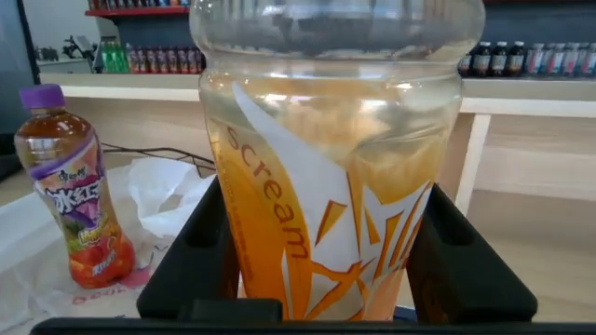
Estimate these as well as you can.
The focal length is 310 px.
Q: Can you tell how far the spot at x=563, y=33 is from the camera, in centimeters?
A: The spot at x=563, y=33 sits about 157.4 cm away.
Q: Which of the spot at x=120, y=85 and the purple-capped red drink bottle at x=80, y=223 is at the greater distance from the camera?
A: The spot at x=120, y=85 is more distant.
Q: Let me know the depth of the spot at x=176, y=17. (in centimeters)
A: I'd say 198.0 cm.
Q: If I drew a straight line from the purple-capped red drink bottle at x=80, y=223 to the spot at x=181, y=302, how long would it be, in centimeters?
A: approx 31.1 cm
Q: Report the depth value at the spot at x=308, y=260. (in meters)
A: Estimated at 0.075 m.
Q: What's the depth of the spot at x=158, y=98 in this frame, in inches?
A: 18.8 in or so.
